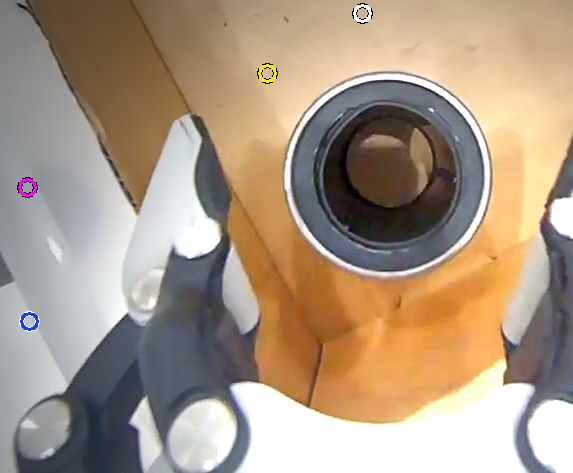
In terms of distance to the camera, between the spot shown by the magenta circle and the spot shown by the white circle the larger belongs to the spot shown by the white circle.
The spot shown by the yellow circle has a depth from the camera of 182mm.
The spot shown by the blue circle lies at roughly 231mm from the camera.
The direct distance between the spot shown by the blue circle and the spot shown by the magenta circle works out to 140mm.
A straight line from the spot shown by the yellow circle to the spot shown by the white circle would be 43mm long.
